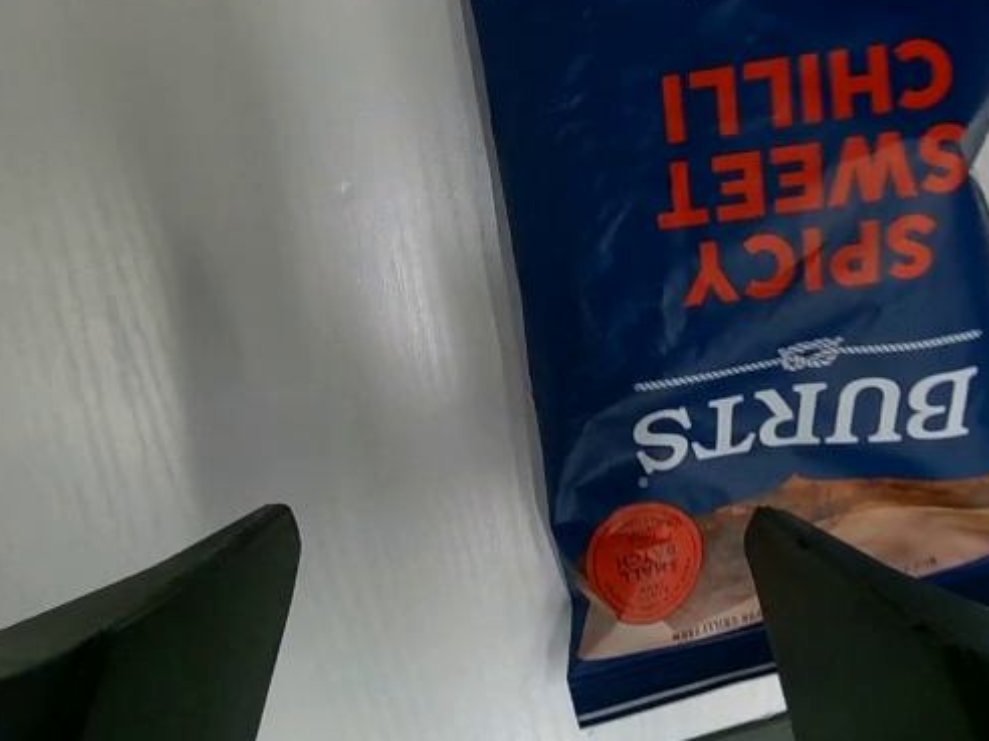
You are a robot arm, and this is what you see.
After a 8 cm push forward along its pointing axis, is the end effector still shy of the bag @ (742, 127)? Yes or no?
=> No
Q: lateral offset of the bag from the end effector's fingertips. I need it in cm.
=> 4.2 cm right
